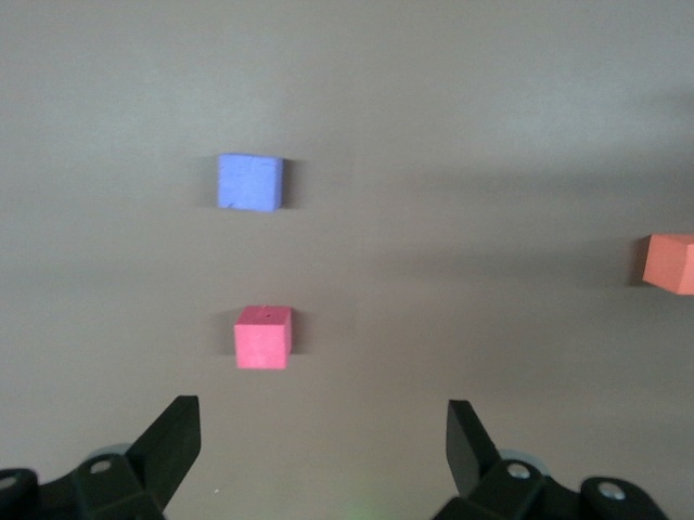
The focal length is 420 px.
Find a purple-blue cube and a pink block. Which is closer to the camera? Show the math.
Purple-blue cube: at (249, 178), depth ≈ 45.8 cm
Pink block: at (264, 325), depth ≈ 50.5 cm
Depths: 45.8 < 50.5
Closer: purple-blue cube
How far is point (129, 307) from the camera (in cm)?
55.5
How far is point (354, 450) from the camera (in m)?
0.623
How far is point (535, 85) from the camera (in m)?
0.491
